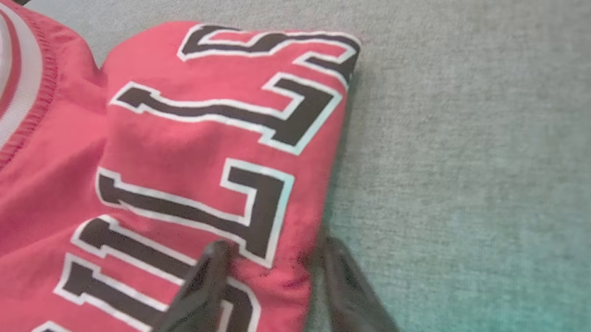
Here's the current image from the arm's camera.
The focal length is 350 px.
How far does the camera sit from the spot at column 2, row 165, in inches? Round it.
The camera is 5 inches from the spot at column 2, row 165.
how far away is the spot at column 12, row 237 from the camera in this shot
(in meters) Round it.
Estimated at 0.11 meters.
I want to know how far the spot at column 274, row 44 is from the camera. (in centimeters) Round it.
12 centimeters or so.
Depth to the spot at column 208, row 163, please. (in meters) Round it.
The camera is 0.10 meters from the spot at column 208, row 163.
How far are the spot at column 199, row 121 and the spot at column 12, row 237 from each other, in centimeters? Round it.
Best guess: 8 centimeters.
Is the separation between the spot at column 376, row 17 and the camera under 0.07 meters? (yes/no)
no
